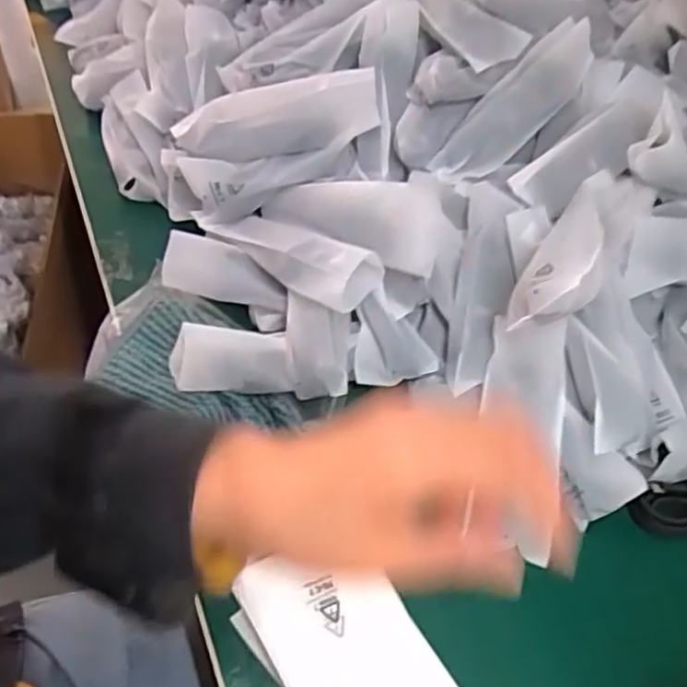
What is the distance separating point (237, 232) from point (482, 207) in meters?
0.18

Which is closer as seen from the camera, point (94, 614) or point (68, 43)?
point (94, 614)

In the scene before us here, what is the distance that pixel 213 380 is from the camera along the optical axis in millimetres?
444

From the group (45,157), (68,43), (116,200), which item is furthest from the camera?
(45,157)

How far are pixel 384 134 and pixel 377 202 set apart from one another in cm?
7.6

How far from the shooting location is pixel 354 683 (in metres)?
0.35

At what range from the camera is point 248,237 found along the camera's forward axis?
18.88 inches

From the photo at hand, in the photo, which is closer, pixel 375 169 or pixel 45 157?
pixel 375 169

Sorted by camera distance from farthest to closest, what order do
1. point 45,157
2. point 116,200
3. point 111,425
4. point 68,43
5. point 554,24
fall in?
1. point 45,157
2. point 68,43
3. point 116,200
4. point 554,24
5. point 111,425

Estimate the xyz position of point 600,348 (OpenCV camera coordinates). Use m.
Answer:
(0.167, 0.003, 0.432)

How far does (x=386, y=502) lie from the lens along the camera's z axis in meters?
0.25

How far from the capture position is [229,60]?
0.57 meters

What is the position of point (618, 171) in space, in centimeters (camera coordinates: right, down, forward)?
(20.2, -12.6, 49.2)

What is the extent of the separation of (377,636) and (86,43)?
0.61 meters

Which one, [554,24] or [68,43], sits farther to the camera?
[68,43]

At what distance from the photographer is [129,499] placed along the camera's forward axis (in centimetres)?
27.8

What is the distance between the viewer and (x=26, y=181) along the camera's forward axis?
1.25 m

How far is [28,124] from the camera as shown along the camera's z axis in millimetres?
1195

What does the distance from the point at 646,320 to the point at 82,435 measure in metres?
0.42

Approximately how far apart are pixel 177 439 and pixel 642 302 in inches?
14.99

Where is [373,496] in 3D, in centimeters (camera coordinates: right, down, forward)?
(1.1, 5.7, 24.8)

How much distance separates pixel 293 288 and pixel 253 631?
218 millimetres

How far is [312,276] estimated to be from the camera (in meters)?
0.45
